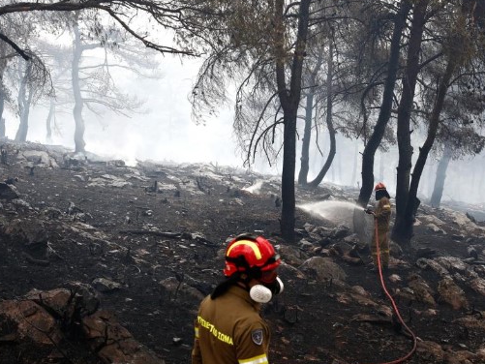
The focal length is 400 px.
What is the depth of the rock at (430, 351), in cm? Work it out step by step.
Opposite edges: (417, 351), (444, 352)
Actual size ≈ 36.8 cm
Apparent size = √((444 - 417)² + (352 - 351)²) = 27 px
Depth = focal length · actual size / apparent size = 400 · 36.8 / 27 = 545.2 cm
